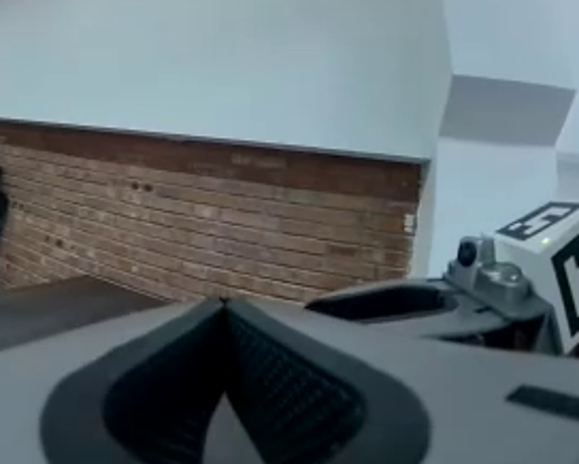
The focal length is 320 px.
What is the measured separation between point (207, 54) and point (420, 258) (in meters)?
1.060

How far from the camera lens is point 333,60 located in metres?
1.030

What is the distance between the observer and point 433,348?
8.6 cm

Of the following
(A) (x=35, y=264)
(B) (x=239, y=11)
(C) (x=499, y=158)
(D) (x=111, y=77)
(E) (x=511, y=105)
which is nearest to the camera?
(E) (x=511, y=105)

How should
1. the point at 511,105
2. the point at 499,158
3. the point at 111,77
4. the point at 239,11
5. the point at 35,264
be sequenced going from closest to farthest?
1. the point at 511,105
2. the point at 499,158
3. the point at 239,11
4. the point at 111,77
5. the point at 35,264

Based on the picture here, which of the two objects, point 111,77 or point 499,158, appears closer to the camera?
point 499,158

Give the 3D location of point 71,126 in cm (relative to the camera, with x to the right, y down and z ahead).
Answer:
(-101.2, -45.3, 121.6)

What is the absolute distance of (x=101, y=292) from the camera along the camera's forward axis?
1154mm

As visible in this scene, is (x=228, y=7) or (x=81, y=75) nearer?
(x=228, y=7)

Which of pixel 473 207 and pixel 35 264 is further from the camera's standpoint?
pixel 35 264

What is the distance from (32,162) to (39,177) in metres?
0.111

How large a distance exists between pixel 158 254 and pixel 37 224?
756mm

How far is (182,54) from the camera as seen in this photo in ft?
3.573

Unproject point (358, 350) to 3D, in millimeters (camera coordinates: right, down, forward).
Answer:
(19, 32, 90)

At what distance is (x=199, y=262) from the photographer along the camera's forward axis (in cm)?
126.1

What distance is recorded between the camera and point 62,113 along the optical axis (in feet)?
3.842

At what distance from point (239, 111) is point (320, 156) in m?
0.345

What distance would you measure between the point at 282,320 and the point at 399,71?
112.7cm

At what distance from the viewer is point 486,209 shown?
3.117 ft

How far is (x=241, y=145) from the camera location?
1.221 metres

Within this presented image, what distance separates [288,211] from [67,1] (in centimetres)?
164.1

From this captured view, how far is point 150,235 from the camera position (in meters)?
1.284

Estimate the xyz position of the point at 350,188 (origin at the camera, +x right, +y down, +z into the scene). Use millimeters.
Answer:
(222, -153, 1185)
